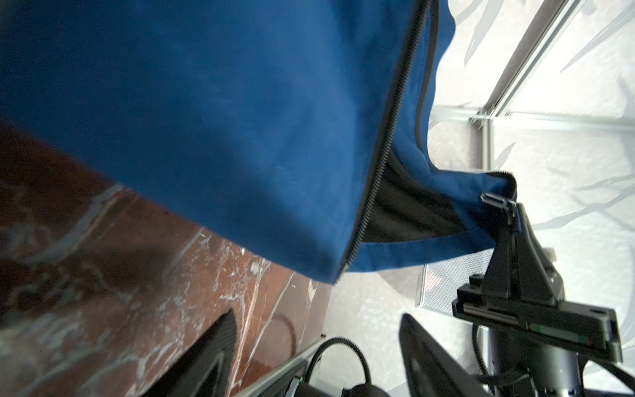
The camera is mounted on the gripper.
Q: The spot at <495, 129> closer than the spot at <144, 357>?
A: No.
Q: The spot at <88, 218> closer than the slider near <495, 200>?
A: Yes.
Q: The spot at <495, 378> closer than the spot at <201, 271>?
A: No.
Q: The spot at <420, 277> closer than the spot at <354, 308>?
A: Yes.
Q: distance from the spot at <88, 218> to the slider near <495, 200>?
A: 26.2 centimetres.
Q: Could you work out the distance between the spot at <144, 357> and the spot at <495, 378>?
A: 25.9 centimetres.
